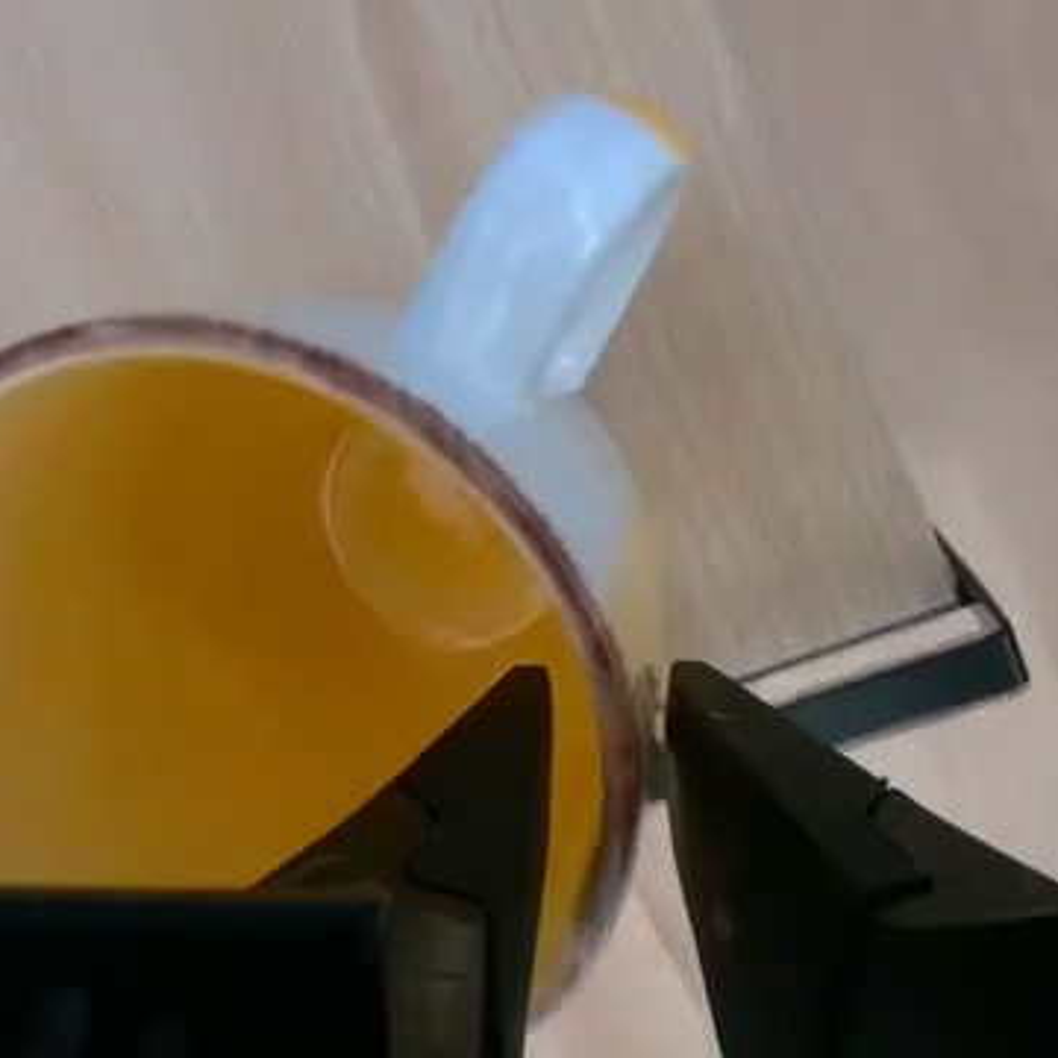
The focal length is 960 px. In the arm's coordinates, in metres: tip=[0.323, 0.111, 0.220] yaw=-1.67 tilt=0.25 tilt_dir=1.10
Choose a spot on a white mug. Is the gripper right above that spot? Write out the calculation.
White mug: pixel (236, 636)
Going straight down, the gripper lands at: (610, 704)
Error right in the image: about -0.066 m
Error up in the image: about -0.008 m, ignoring height (the point only appears above the landing spot because of the viewpoint)
Image right, in the arm's axes = (cos(yaw), sin(yaw)) = (cos(-1.67), sin(-1.67)) = (-0.099, -0.995)
Image up, in the arm's axes = (-sin(yaw), cos(yaw)) = (0.995, -0.099)
Move = error right * image right + error up * image up = -0.066 * (-0.099, -0.995) + (-0.008) * (0.995, -0.099) = (-0.001, 0.066) m
Target = tip + move = (0.323, 0.111) + (-0.001, 0.066) = (0.322, 0.177) m
Length of the move = sqrt((-0.001)^2 + 0.066^2) = 0.066 m
Lined up (within 0.02 m)? 0.066 >= 0.02, so no
